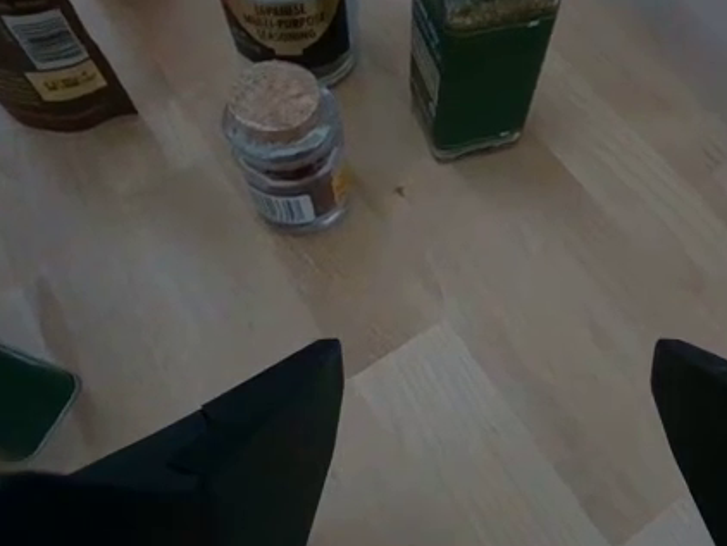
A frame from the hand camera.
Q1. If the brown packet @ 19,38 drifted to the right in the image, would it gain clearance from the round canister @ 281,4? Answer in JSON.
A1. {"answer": "no"}

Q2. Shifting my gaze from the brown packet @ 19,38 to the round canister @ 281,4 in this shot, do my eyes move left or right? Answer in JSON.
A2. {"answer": "right"}

